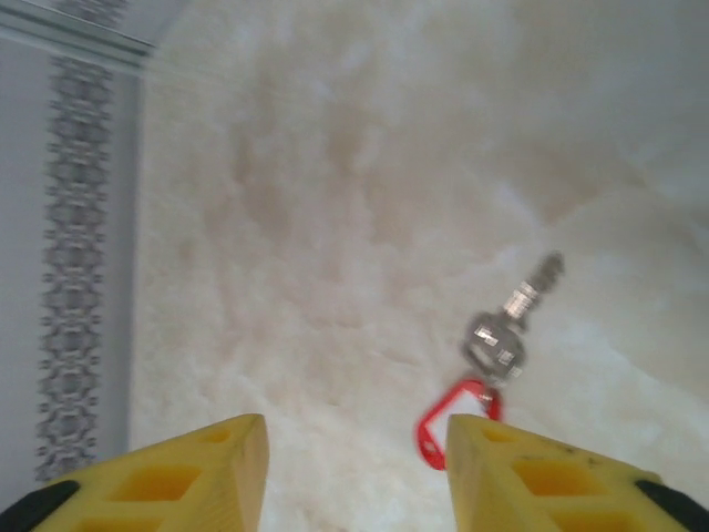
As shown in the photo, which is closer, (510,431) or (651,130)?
(510,431)

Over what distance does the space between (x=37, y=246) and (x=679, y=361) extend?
2.313ft

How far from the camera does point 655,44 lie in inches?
4.94

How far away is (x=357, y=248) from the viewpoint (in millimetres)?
230

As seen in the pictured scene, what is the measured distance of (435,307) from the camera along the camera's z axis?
7.35 inches

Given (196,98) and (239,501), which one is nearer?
(239,501)

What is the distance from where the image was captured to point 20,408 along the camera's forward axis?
22.82 inches

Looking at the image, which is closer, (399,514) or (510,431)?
(510,431)

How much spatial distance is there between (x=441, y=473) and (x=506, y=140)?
5.37 inches

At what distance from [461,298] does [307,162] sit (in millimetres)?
141

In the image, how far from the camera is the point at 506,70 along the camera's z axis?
16.3 centimetres

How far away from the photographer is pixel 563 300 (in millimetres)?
144

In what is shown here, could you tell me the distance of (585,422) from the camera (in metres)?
0.14

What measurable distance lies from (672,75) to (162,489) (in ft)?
0.53

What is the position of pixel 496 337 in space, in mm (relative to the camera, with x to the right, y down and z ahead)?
(53, 25, 163)

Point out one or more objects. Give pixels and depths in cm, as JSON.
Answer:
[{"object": "bench", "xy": [334, 166], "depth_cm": 24.8}, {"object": "key", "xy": [490, 359], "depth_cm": 16.5}]

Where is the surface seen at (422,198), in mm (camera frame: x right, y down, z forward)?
(30, -32, 195)

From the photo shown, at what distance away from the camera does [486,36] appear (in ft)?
0.56
